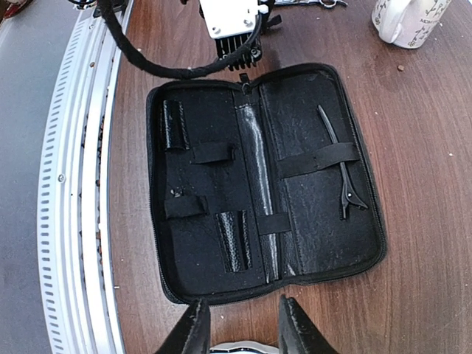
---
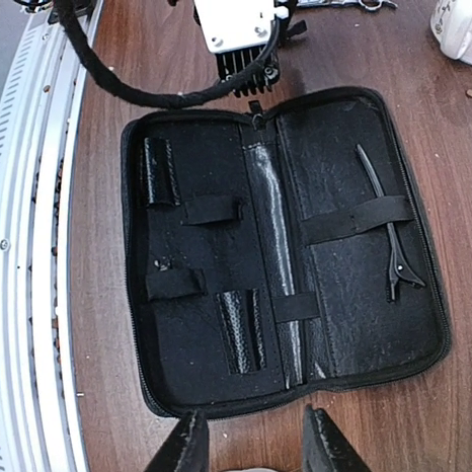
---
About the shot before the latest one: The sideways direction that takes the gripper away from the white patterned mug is left.
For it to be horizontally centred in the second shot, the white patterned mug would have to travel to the left.
